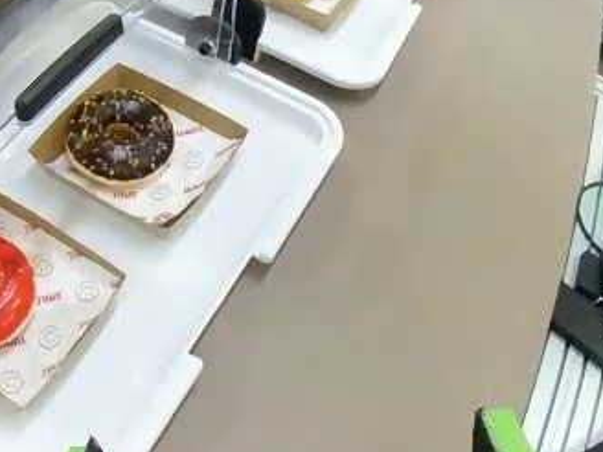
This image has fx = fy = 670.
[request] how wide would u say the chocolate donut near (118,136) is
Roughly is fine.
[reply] 9 centimeters.
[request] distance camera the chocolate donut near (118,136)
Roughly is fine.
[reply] 55 centimeters.
